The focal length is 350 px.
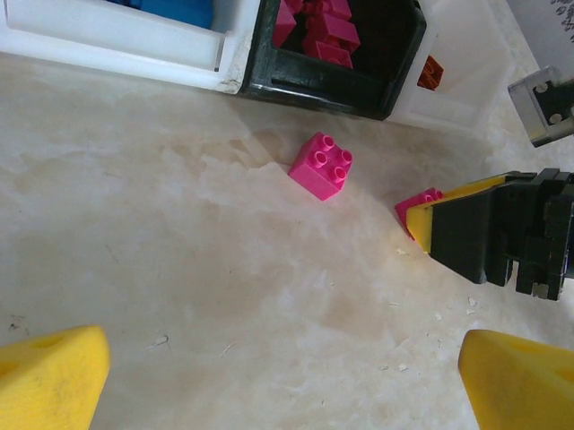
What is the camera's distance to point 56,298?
146 millimetres

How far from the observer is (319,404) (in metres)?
0.189

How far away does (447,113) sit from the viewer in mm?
290

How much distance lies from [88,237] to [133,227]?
20 mm

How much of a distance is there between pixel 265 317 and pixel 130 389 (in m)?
0.072

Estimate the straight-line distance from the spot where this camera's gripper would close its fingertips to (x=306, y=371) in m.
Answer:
0.110

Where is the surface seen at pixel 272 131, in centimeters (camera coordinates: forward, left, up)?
(23.9, 0.6, 5.9)

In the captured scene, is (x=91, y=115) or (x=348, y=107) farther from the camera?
(x=348, y=107)

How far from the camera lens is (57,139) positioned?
168mm

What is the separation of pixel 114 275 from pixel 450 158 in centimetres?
31.6

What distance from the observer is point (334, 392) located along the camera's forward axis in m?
0.196

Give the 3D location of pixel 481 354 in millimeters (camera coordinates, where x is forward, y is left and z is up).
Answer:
(85, -49, -33)

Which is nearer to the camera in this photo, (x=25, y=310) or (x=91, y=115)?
(x=25, y=310)

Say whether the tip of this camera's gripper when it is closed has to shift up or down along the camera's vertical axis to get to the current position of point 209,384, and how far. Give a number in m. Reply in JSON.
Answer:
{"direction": "down", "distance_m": 0.044}

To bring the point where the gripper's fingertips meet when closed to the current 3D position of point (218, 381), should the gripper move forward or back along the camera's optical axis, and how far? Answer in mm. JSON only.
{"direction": "forward", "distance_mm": 74}

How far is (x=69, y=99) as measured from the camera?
6.97 inches

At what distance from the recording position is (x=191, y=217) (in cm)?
18.9

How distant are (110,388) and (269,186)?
0.134m

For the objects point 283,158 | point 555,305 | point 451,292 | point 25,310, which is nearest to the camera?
point 25,310

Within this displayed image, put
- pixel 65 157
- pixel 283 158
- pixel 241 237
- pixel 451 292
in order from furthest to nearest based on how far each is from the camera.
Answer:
pixel 451 292
pixel 283 158
pixel 241 237
pixel 65 157

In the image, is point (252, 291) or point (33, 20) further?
point (252, 291)

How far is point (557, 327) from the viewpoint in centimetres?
33.6

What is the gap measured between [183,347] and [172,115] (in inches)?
5.03

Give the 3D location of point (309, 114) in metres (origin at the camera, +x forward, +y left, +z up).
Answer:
(0.263, -0.021, 0.077)

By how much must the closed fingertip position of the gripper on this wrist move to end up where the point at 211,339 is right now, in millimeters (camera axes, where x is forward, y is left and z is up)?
(78, 35, -25)

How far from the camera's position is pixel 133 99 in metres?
0.195

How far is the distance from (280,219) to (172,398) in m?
0.111
